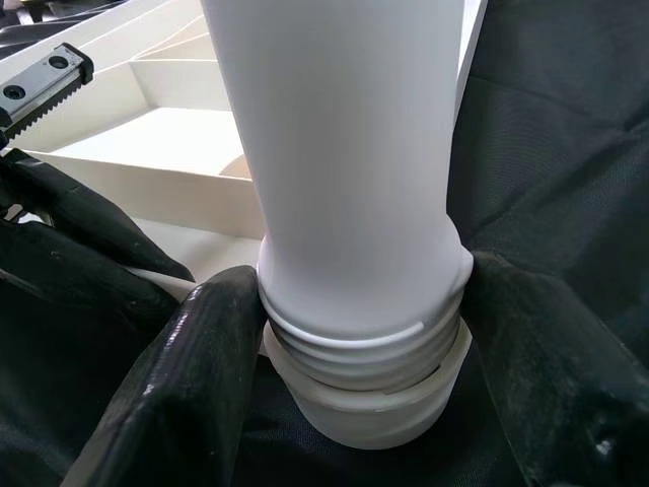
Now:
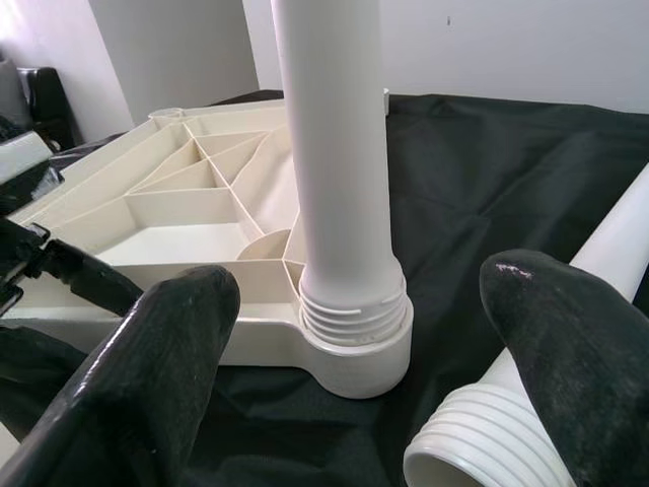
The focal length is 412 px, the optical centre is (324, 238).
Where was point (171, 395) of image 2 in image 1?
on the gripper
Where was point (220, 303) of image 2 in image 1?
on the gripper
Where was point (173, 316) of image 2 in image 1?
on the gripper
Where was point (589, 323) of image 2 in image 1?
on the gripper
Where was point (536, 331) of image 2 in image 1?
on the gripper
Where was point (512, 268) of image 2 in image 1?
on the gripper
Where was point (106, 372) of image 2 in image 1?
on the gripper
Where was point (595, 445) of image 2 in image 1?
on the gripper
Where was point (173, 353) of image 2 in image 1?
on the gripper
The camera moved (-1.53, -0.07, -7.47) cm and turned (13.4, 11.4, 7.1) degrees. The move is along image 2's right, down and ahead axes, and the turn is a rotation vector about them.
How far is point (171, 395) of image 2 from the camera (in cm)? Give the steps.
Same point in image 1: it moves with the camera, so can't triangulate
Depth by eye: about 6.4 cm
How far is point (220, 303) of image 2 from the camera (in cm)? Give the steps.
Same point in image 1: it moves with the camera, so can't triangulate
Depth by eye: about 8.9 cm
